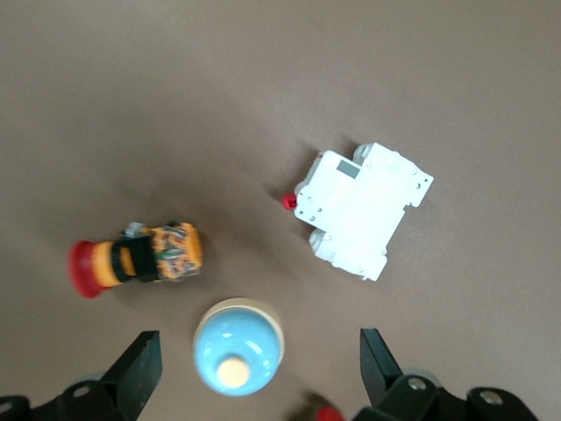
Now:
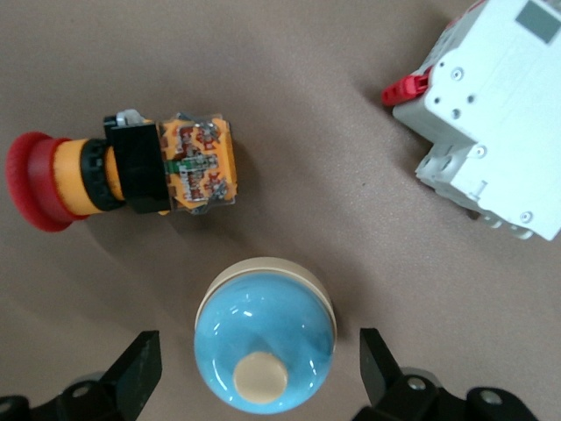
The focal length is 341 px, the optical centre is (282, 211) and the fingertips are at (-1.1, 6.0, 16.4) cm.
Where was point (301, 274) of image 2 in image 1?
[255, 307]
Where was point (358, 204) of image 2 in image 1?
[277, 262]
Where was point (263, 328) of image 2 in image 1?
[235, 342]
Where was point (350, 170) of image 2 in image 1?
[270, 242]
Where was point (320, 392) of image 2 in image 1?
[273, 379]
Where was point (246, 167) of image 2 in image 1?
[207, 246]
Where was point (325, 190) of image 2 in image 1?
[256, 255]
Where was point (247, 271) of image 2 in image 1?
[223, 309]
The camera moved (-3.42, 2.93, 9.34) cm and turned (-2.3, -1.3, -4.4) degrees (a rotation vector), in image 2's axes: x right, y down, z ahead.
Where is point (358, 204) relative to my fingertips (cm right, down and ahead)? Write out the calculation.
In image 1: (277, 262)
Lens distortion: small
With the camera's turn undone = (277, 262) rotated by (2.3, 1.3, 4.4) degrees = (281, 248)
Disparity in x = 281 - 358 = -77 px
Pixels from centre = 281 - 282 = -1 px
Depth = (focal length × move right - pixels from centre × move ahead) / disparity = (341 × (-3.42) - (-1) × 9.34) / (-77) = (-1166.22 - (-9.34)) / (-77) = -1156.88 / (-77) = 15.0 cm
Right of the camera = (x - centre x) × depth / focal length = (358 - 282) × 15.0 / 341 = 3.3 cm
Down from the camera = (y - centre y) × depth / focal length = (204 - 211) × 15.0 / 341 = -0.3 cm
Offset = (right, down, depth) - fingertips = (3.3, -0.3, 15.0) - (-1.1, 6.0, 16.4) = (4.4, -6.3, -1.4) cm
Between the fingers? no
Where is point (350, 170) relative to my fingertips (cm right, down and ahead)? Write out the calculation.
In image 1: (270, 242)
Lens distortion: small
With the camera's turn undone = (270, 242) rotated by (2.3, 1.3, 4.4) degrees = (276, 228)
Disparity in x = 276 - 350 = -74 px
Pixels from centre = 276 - 282 = -6 px
Depth = (focal length × move right - pixels from centre × move ahead) / disparity = (341 × (-3.42) - (-6) × 9.34) / (-74) = (-1166.22 - (-56.04)) / (-74) = -1110.18 / (-74) = 15.0 cm
Right of the camera = (x - centre x) × depth / focal length = (350 - 282) × 15.0 / 341 = 3.0 cm
Down from the camera = (y - centre y) × depth / focal length = (170 - 211) × 15.0 / 341 = -1.8 cm
Offset = (right, down, depth) - fingertips = (3.0, -1.8, 15.0) - (-1.1, 6.0, 16.4) = (4.1, -7.8, -1.4) cm
Between the fingers? no
